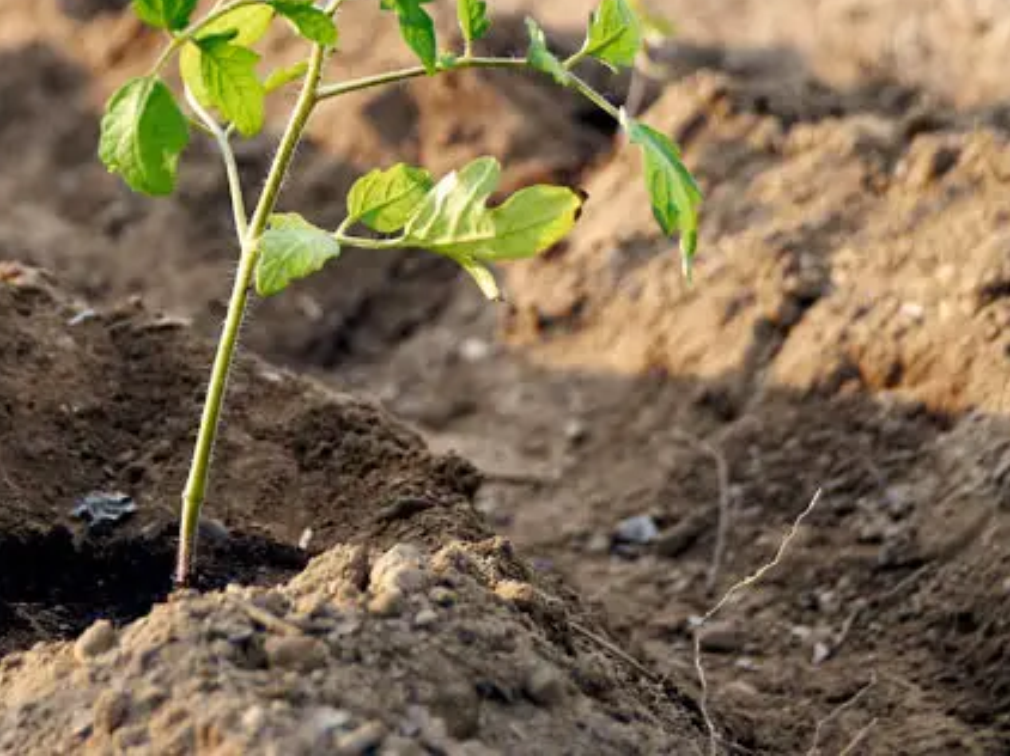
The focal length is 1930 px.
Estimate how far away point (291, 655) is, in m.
2.10
